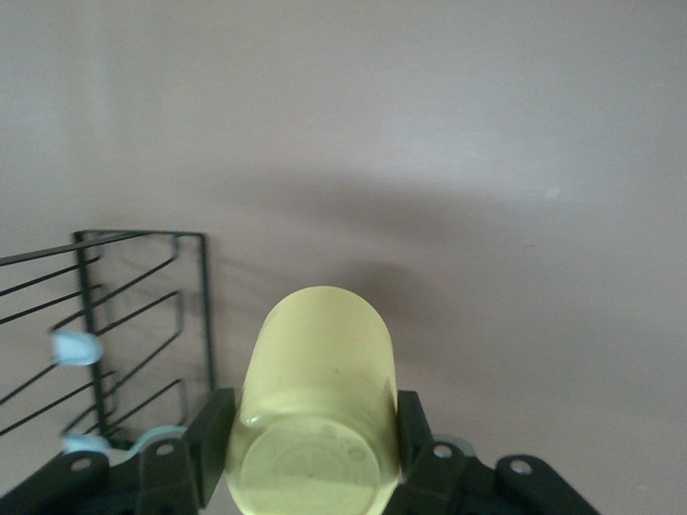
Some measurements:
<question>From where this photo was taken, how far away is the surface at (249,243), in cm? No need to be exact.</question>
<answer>36cm</answer>
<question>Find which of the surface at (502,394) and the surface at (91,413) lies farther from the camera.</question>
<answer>the surface at (91,413)</answer>
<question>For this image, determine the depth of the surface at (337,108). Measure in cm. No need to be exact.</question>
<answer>33cm</answer>
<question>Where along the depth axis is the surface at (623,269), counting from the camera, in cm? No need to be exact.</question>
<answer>32cm</answer>
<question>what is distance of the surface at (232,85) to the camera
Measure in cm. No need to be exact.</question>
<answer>34cm</answer>
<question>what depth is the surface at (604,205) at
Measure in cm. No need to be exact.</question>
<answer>31cm</answer>
